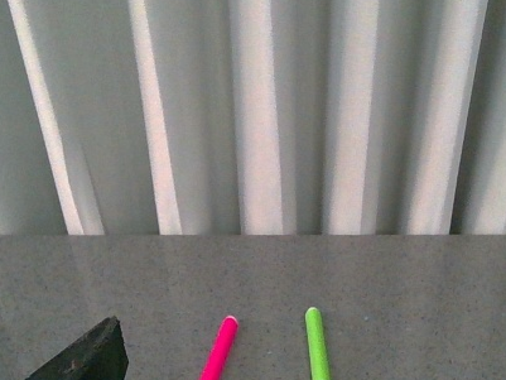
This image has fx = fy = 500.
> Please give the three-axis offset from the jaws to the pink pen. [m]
0.069 meters left / 0.263 meters down / 0.232 meters forward.
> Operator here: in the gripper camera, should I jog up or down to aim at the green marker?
Down.
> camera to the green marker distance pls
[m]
0.448 meters.
